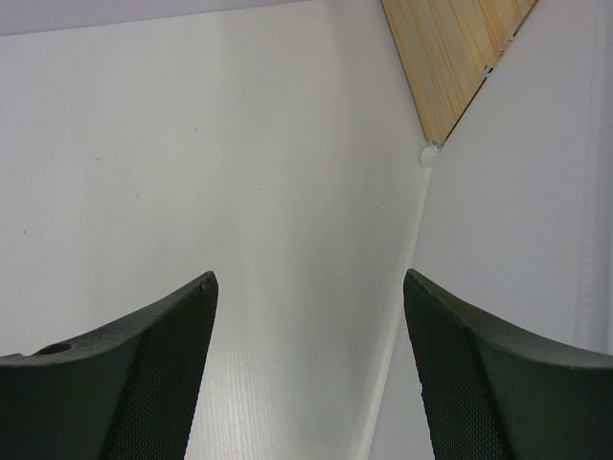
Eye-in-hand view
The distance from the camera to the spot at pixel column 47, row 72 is 0.516 m.
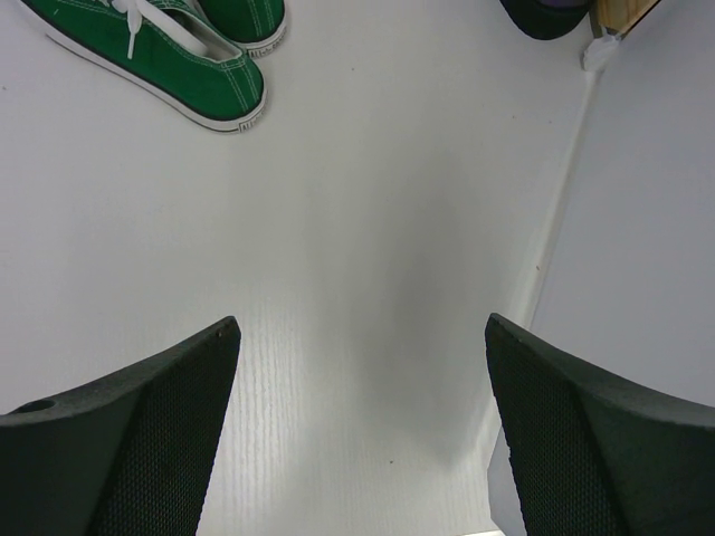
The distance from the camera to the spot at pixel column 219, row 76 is 0.309 m.
